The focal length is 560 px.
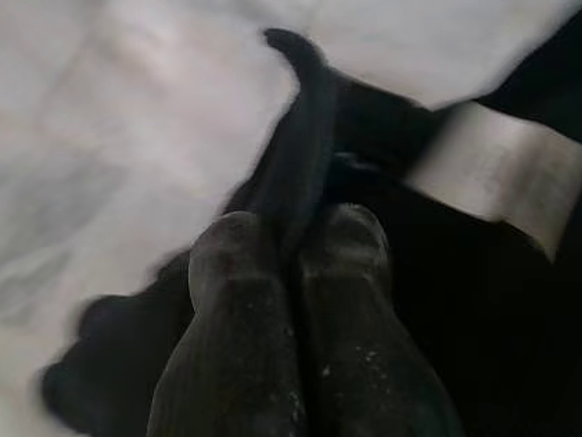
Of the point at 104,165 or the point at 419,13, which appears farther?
the point at 419,13

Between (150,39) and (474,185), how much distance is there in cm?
76.9

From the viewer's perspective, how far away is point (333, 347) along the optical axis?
6.3 cm

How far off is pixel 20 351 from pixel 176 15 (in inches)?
20.51

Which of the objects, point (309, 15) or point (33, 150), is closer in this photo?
point (33, 150)

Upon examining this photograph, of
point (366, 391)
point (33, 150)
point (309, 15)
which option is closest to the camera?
point (366, 391)

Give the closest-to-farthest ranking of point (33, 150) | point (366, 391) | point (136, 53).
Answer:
point (366, 391) → point (33, 150) → point (136, 53)

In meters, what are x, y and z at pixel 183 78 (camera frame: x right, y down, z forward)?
(-0.157, -0.203, 0.794)

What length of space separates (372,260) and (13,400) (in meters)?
0.641

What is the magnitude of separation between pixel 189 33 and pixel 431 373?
823 millimetres

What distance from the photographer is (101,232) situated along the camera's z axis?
0.681 meters

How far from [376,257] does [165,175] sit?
0.681 meters

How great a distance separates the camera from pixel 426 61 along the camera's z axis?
3.097 feet

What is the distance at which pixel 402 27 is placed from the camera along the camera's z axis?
3.101 ft

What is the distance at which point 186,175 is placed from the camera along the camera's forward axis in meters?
0.747

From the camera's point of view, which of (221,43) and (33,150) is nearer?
(33,150)

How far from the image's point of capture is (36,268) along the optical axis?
2.099 feet

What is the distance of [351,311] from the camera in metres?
0.067

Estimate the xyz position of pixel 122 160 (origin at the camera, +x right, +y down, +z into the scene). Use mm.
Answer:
(-225, -77, 719)

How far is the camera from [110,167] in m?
0.710

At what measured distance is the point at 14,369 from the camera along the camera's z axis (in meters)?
0.603

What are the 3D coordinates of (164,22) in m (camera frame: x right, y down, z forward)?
(-0.188, -0.289, 0.805)

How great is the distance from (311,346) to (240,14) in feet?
2.807
